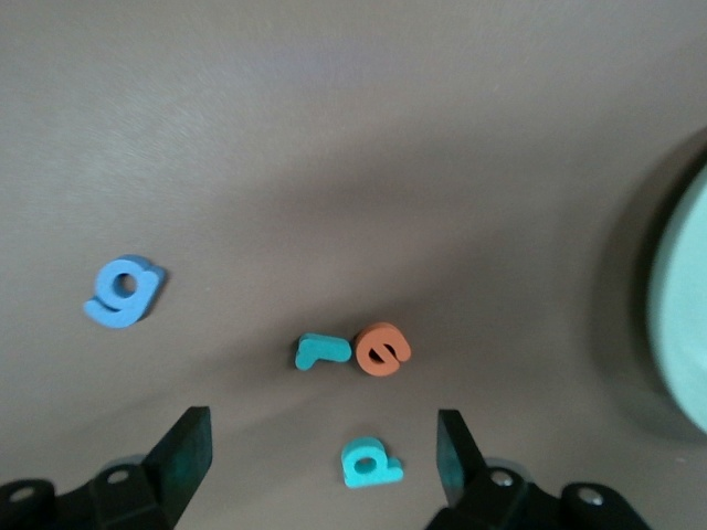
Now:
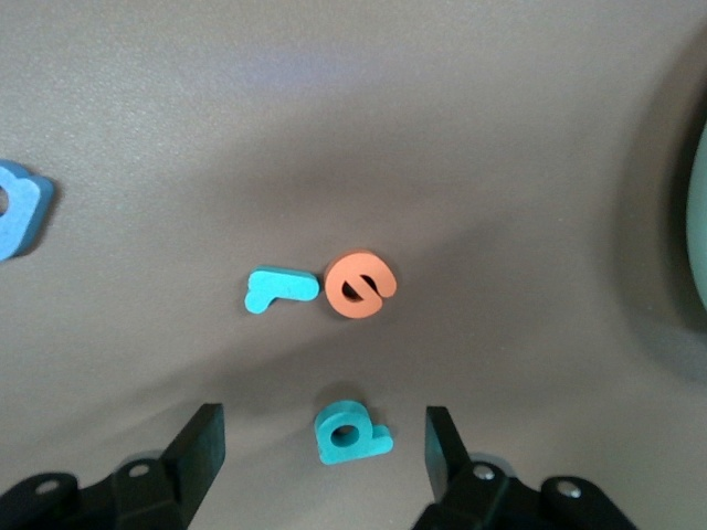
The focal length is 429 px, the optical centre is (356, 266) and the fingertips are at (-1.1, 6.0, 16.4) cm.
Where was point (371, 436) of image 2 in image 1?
[386, 467]
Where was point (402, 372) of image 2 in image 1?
[413, 417]
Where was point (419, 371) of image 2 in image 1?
[427, 417]
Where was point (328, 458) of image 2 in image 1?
[351, 482]
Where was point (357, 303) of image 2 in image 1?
[380, 364]
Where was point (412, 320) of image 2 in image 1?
[423, 378]
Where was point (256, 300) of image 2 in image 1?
[304, 360]
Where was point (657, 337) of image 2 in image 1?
[629, 398]
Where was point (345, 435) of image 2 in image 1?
[365, 465]
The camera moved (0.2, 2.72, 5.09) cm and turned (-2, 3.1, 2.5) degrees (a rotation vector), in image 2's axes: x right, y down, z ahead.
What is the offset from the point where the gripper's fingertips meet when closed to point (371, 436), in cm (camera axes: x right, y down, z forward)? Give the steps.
Match in image 1: (386, 467)
Lens distortion: small, but the shift is too small to rely on once the turn is undone
Depth ≈ 18.0 cm
Right of the camera = (x − centre x) × depth ÷ focal length = (371 − 356) × 18.0 ÷ 429 = 0.6 cm
Down from the camera = (y − centre y) × depth ÷ focal length = (436 − 266) × 18.0 ÷ 429 = 7.1 cm
Offset = (right, down, depth) − fingertips = (0.6, 7.1, 18.0) − (-1.1, 6.0, 16.4) = (1.7, 1.1, 1.6) cm
Would closing now pinch that exact spot? maybe
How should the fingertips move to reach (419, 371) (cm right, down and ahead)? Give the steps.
Match in image 1: (427, 417)
Lens distortion: small
Without the rotation = (427, 417) rotated by (2, -3.1, -2.5) degrees = (409, 397)
Disparity in y = 397 − 371 = 26 px
Pixels from centre = 397 − 266 = 131 px
Depth = (focal length × move down − pixels from centre × move ahead) ÷ disparity = (429 × 2.72 − 131 × 5.09) ÷ 26 = (1166.88 − 666.79) ÷ 26 = 500.09 ÷ 26 = 19.2 cm
Right of the camera = (x − centre x) × depth ÷ focal length = (419 − 356) × 19.2 ÷ 429 = 2.8 cm
Down from the camera = (y − centre y) × depth ÷ focal length = (371 − 266) × 19.2 ÷ 429 = 4.7 cm
Offset = (right, down, depth) − fingertips = (2.8, 4.7, 19.2) − (-1.1, 6.0, 16.4) = (3.9, -1.3, 2.8) cm
Would closing now pinch that exact spot? no
